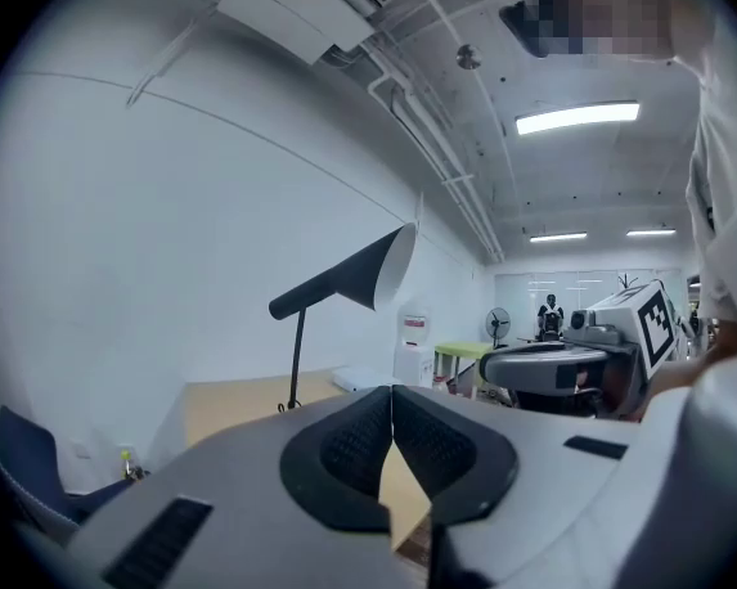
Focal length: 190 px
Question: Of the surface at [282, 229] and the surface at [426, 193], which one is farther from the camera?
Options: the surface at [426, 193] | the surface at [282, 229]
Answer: the surface at [426, 193]

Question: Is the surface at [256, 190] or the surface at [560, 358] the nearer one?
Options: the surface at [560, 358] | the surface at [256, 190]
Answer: the surface at [560, 358]

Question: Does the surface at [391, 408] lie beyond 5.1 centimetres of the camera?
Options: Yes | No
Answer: Yes

